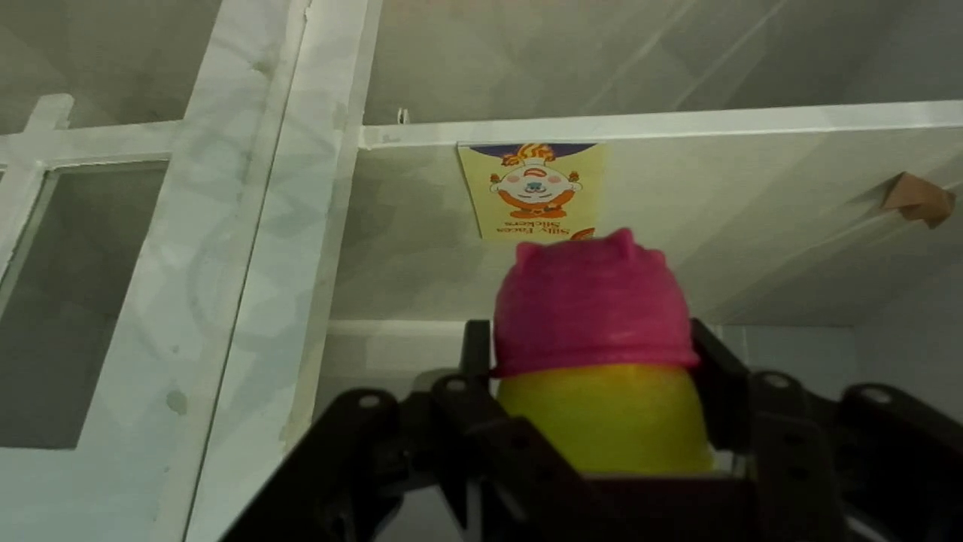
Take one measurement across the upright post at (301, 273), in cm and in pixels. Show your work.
Physical span ~ 5.1 cm
Opposite edges: (249, 262), (334, 281)
Span in pixels = sqrt((334 - 249)**2 + (281 - 262)**2) = 87 px
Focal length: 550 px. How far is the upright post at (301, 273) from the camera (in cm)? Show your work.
Depth = focal length * physical span / span in pixels = 550 * 5.1 / 87 = 32.2 cm
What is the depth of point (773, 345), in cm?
69.5
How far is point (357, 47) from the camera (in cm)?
39.4
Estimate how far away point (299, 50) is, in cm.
39.9
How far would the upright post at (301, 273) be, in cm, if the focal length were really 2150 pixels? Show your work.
Depth = focal length * physical span / span in pixels = 2150 * 5.1 / 87 = 126.0 cm
